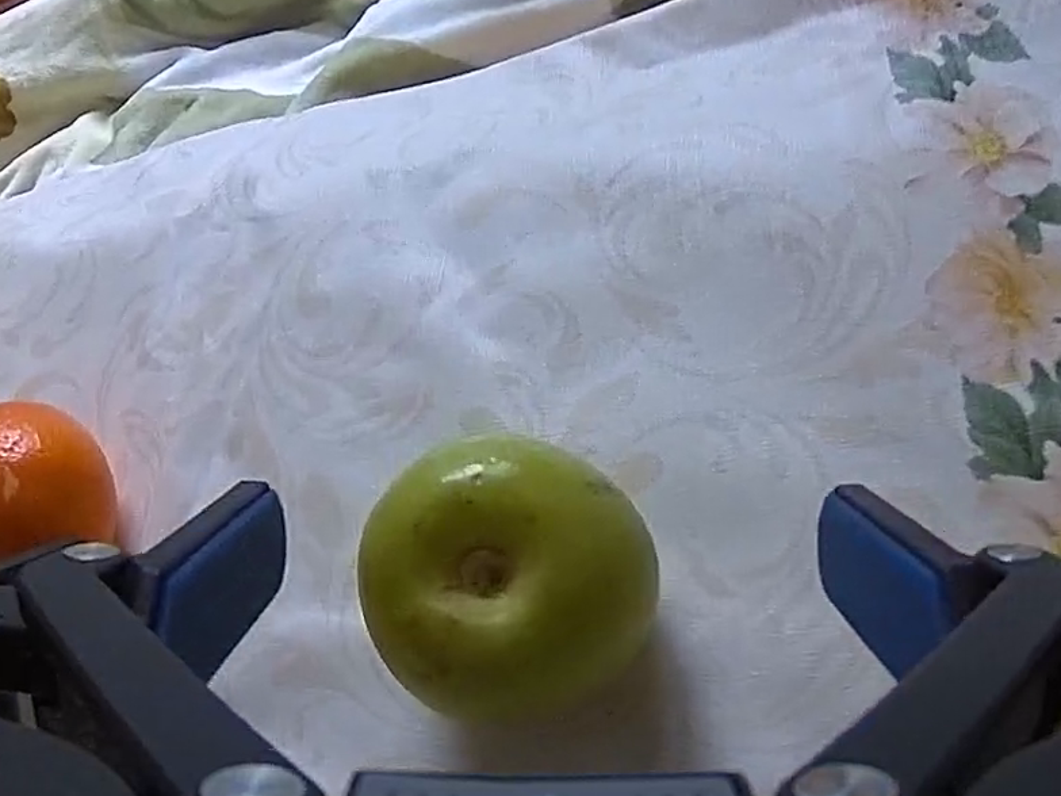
to get centred horizontally in the frame, the orange near (x=16, y=475) needs to go right.
If the orange near (x=16, y=475) were picked up and set down at the green apple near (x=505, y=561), it would have traveled across the image to the right.
